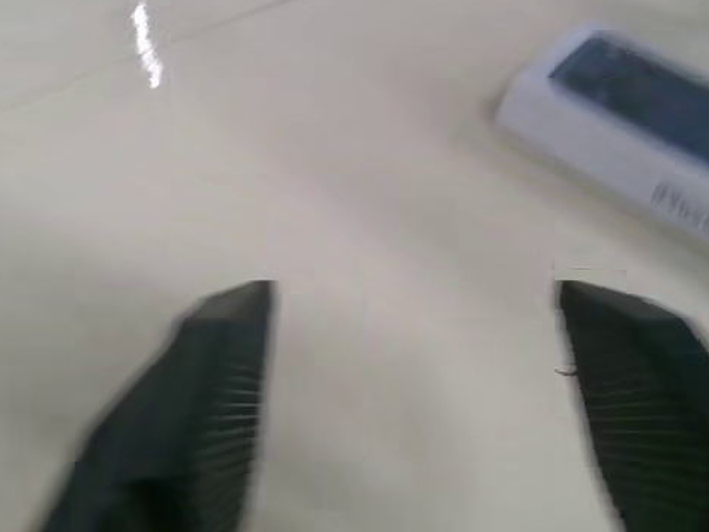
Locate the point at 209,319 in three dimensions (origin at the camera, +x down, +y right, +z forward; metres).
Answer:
(0.007, -0.019, 0.078)

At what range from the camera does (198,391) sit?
0.067 m

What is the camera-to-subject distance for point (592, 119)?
9.52 inches

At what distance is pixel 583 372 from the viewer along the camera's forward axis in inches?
3.61

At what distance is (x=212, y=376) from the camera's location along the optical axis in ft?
0.226

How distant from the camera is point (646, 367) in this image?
0.233 feet

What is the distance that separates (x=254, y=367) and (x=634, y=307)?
2.15 inches

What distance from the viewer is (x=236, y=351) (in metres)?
0.076

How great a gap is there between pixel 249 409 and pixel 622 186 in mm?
214

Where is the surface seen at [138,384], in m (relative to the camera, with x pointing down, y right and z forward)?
(0.014, -0.025, 0.069)

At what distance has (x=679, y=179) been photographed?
0.760ft

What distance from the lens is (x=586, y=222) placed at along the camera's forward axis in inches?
9.12

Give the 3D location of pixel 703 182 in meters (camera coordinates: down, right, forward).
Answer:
(-0.033, 0.138, 0.228)

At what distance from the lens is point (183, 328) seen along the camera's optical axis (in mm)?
77
